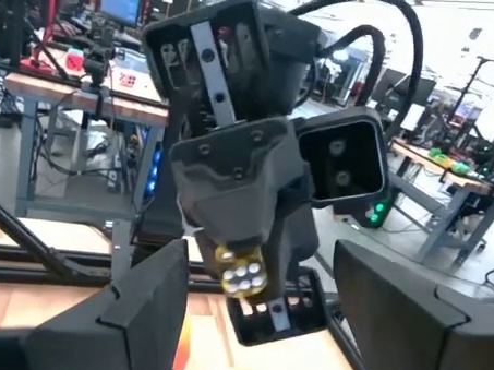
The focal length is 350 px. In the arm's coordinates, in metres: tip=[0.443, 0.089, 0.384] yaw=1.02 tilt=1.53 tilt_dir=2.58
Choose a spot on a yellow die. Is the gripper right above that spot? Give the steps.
Yellow die: at (244, 271)
Where the gripper would land: (261, 269)
Error right in the picture ≈ -0.004 m
Error up in the picture ≈ 0.001 m
Picture right, in the arm's axes = (cos(yaw), sin(yaw)) = (cos(1.02), sin(1.02)) = (0.523, 0.852)
Picture up, in the arm's axes = (-sin(yaw), cos(yaw)) = (-0.852, 0.523)
Move = error right · picture right + error up · picture up = -0.004 · (0.523, 0.852) + 0.001 · (-0.852, 0.523) = (-0.003, -0.003) m
Target = tip + move = (0.443, 0.089) + (-0.003, -0.003) = (0.440, 0.086) m
Length of the move = √((-0.003)² + (-0.003)²) = 0.004 m
Lined up (within 0.02 m)? 0.004 < 0.02, so yes
